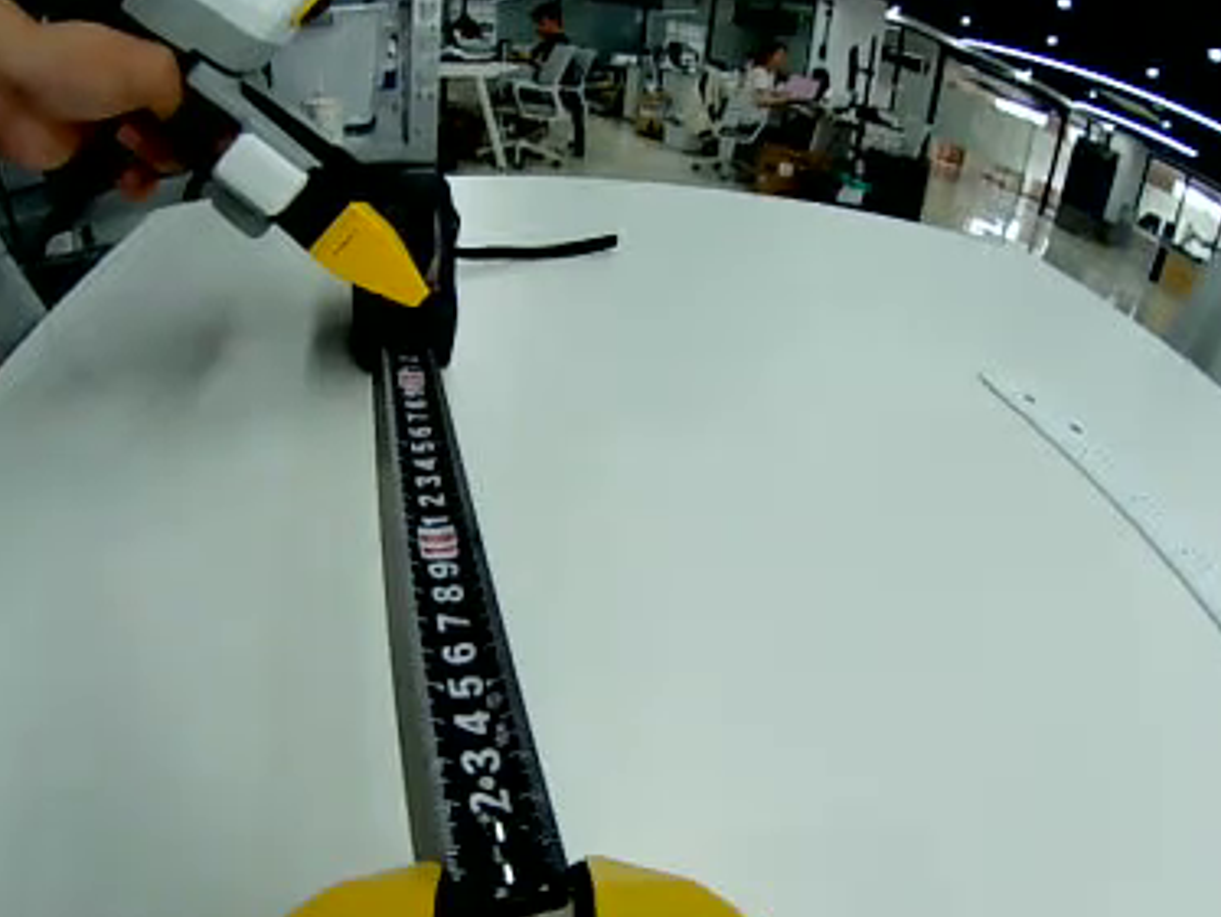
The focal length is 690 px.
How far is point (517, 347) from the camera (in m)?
0.319
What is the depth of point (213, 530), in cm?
21.1
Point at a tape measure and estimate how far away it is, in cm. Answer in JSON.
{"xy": [471, 768], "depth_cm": 13.8}
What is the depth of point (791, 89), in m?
3.960
